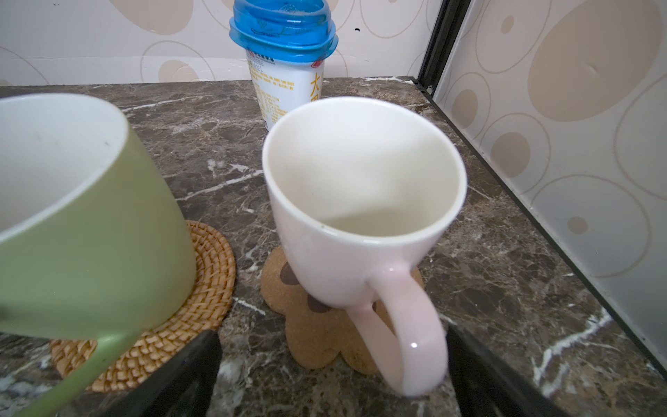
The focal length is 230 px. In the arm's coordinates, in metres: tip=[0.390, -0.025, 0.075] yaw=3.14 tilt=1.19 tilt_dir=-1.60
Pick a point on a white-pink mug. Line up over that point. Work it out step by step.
White-pink mug: at (325, 260)
Where the gripper would land: (327, 369)
Gap right in the picture: about -0.005 m
Gap up in the picture: about 0.017 m
Picture right, in the arm's axes = (cos(yaw), sin(yaw)) = (cos(3.14), sin(3.14)) = (-1.000, 0.002)
Picture up, in the arm's axes = (-sin(yaw), cos(yaw)) = (-0.002, -1.000)
Move = gap right * picture right + gap up * picture up = -0.005 * (-1.000, 0.002) + 0.017 * (-0.002, -1.000) = (0.005, -0.017) m
Target = tip + move = (0.390, -0.025) + (0.005, -0.017) = (0.395, -0.042) m
Length of the move = sqrt(0.005^2 + (-0.017)^2) = 0.018 m
Lined up to begin with (within 0.02 m)? 0.018 < 0.02, so yes
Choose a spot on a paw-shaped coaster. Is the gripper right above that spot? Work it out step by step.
Paw-shaped coaster: at (317, 339)
Where the gripper would land: (327, 369)
Gap right in the picture: about -0.007 m
Gap up in the picture: about 0.014 m
Picture right, in the arm's axes = (cos(yaw), sin(yaw)) = (cos(3.14), sin(3.14)) = (-1.000, 0.002)
Picture up, in the arm's axes = (-sin(yaw), cos(yaw)) = (-0.002, -1.000)
Move = gap right * picture right + gap up * picture up = -0.007 * (-1.000, 0.002) + 0.014 * (-0.002, -1.000) = (0.007, -0.014) m
Target = tip + move = (0.390, -0.025) + (0.007, -0.014) = (0.397, -0.039) m
Length of the move = sqrt(0.007^2 + (-0.014)^2) = 0.016 m
Lined up (within 0.02 m)? 0.016 < 0.02, so yes
